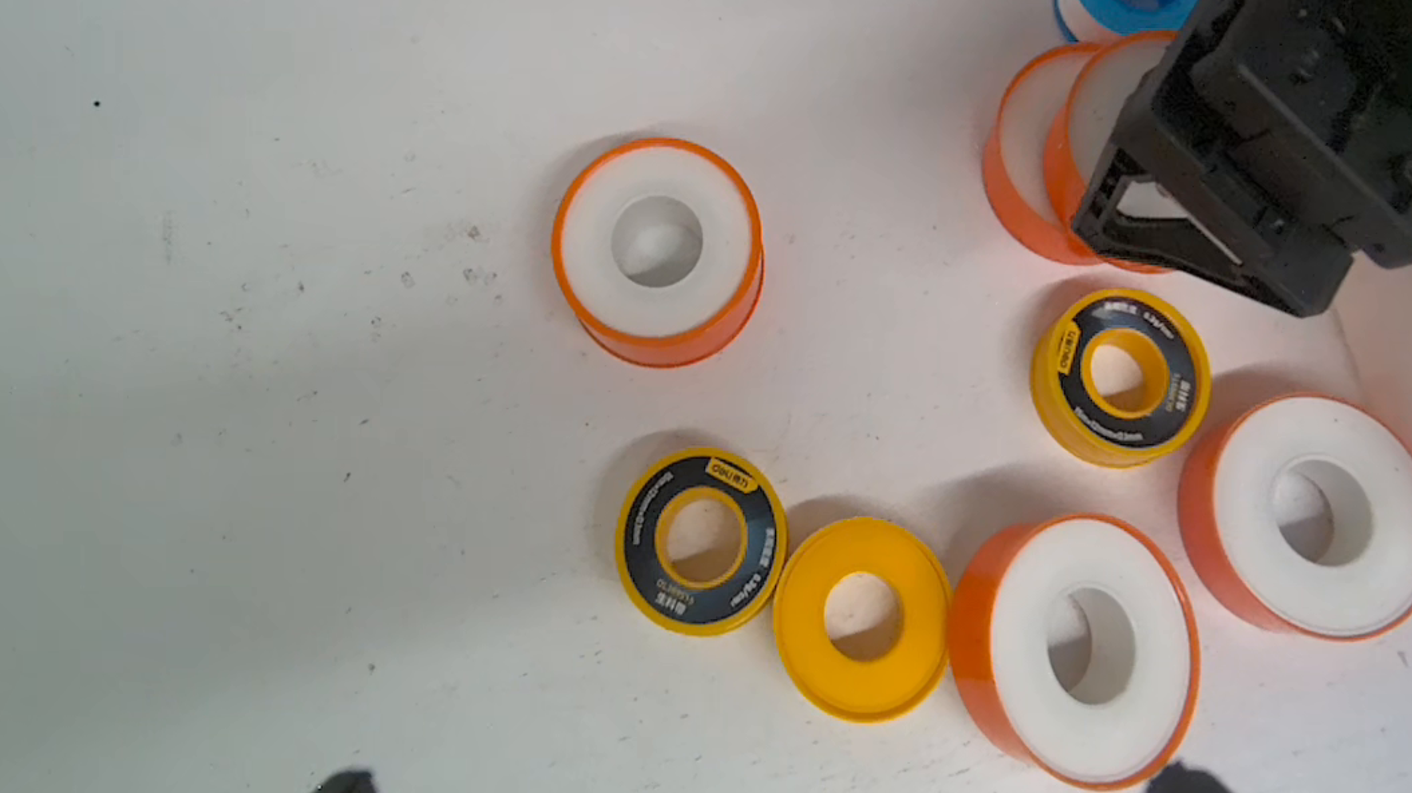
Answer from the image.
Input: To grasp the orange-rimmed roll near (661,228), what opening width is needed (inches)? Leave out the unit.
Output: 2.7
